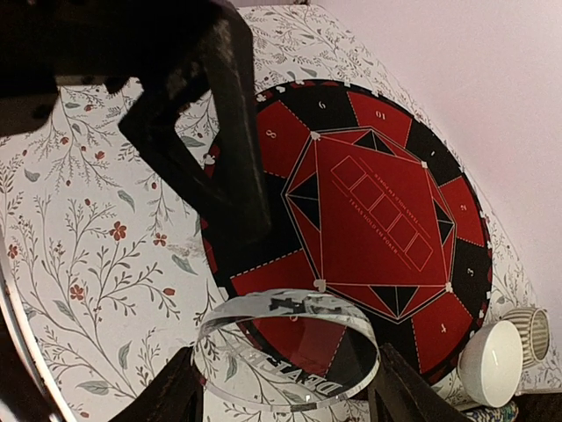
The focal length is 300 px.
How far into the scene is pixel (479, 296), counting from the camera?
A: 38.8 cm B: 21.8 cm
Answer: A
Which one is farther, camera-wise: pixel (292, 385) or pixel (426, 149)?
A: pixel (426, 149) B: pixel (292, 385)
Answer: A
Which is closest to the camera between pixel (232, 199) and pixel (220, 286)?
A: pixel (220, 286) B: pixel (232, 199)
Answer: B
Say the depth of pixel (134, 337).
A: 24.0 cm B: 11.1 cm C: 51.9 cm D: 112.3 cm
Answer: A
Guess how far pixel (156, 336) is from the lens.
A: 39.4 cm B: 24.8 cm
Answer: B
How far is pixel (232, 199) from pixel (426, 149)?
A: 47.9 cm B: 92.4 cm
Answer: A
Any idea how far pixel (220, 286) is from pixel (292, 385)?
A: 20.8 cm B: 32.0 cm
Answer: A
